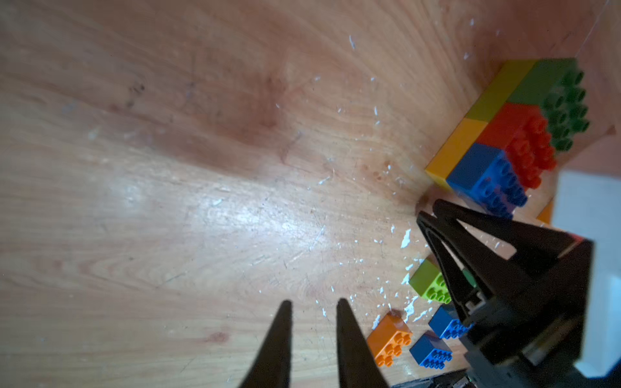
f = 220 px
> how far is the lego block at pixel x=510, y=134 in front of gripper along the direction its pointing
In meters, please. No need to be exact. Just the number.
0.08
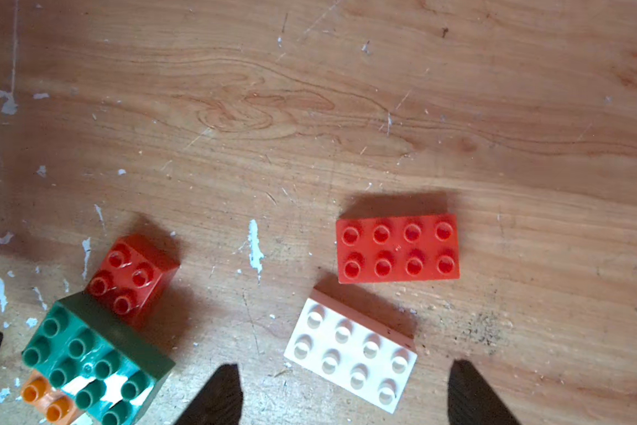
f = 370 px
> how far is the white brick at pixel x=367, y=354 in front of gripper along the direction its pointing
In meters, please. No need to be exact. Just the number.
0.07
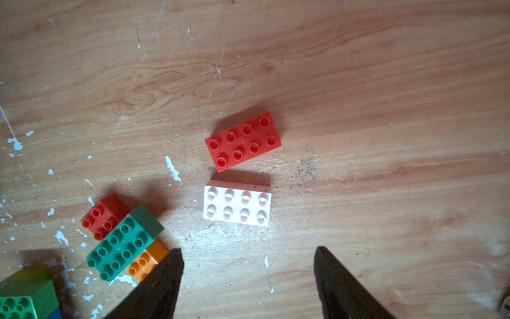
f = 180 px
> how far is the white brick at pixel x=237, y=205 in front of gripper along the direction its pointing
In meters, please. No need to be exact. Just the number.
0.07
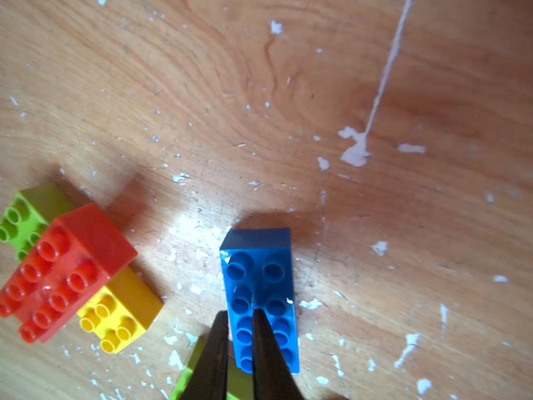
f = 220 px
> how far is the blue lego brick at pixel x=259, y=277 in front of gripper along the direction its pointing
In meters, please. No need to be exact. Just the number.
0.01
